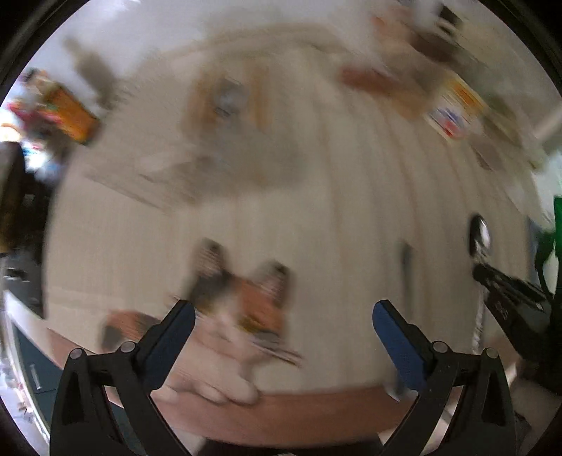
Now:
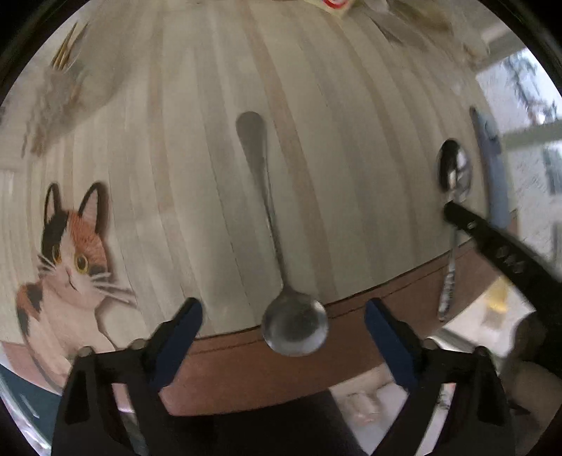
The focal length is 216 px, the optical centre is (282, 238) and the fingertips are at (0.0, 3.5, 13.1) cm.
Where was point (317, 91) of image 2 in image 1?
[440, 227]
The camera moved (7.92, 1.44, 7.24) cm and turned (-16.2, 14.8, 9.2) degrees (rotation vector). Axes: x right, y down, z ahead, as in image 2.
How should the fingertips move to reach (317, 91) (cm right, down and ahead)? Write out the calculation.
Same point in image 1: (440, 227)
Lens distortion: too large to triangulate
Depth by eye ~ 12.0 cm
Right of the camera ~ 2.3 cm
Down from the camera ~ -10.0 cm
From the fingertips = (right, down, depth) - fingertips = (2.3, -10.0, 12.0) - (0.0, 3.5, 13.1) = (2.3, -13.5, -1.1) cm
Between the fingers? no
